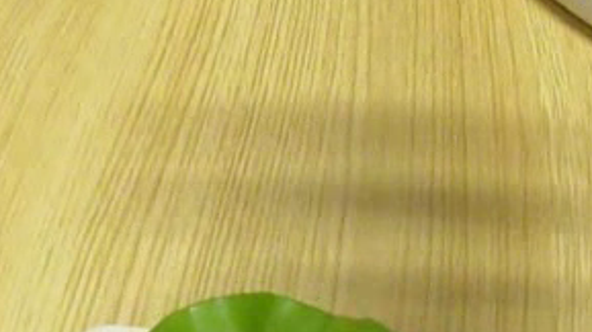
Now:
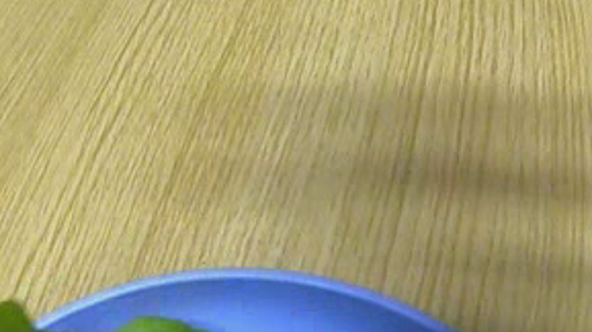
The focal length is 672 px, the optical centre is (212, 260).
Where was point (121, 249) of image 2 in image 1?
out of view
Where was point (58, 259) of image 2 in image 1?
out of view
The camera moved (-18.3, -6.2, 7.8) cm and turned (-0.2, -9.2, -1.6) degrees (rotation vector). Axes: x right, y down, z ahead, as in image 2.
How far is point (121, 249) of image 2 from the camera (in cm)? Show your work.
Match in image 1: out of view, so can't triangulate
Estimated depth ≈ 25.1 cm
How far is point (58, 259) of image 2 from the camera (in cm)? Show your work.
Match in image 1: out of view, so can't triangulate
Estimated depth ≈ 25.6 cm
